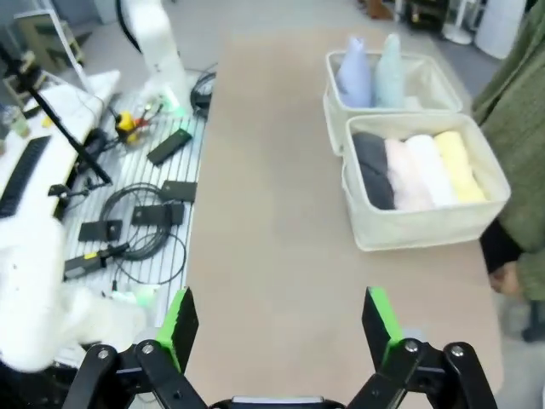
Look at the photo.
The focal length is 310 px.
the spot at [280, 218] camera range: 61 cm.
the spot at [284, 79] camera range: 83 cm.
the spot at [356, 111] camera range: 55 cm.
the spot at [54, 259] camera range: 38 cm.
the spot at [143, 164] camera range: 91 cm.
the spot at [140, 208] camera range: 81 cm.
